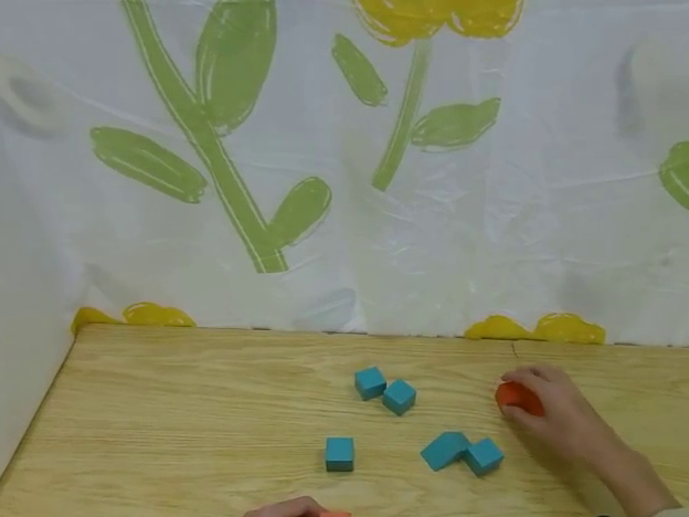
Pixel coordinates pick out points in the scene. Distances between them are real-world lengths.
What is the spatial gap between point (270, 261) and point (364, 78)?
262 mm

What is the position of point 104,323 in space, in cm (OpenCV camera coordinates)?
(-34.9, 10.7, 76.0)

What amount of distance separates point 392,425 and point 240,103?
426 millimetres

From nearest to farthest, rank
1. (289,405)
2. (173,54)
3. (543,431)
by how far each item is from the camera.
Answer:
(173,54), (543,431), (289,405)

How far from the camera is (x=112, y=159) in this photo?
0.565 m

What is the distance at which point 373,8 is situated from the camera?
0.446 m

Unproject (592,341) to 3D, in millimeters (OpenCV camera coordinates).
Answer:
(345, 128, 700)

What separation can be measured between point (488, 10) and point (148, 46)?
0.295 meters

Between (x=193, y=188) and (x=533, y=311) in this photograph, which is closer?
(x=193, y=188)

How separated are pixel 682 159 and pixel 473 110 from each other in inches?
9.09

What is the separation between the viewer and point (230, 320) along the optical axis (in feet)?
2.391

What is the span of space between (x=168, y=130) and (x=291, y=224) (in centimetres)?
16.6

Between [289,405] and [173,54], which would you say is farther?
[289,405]

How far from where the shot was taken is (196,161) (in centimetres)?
56.2

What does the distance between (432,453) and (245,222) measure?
14.32 inches

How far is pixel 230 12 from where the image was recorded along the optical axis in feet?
1.504

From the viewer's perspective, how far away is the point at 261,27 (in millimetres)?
471

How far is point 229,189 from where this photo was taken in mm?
573

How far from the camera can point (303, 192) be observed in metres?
0.587

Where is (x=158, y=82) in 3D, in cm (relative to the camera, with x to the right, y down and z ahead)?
(-17.4, -18.1, 50.8)

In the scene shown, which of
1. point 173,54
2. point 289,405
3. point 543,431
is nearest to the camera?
point 173,54

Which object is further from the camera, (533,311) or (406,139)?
(533,311)

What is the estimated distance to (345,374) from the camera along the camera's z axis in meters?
0.662
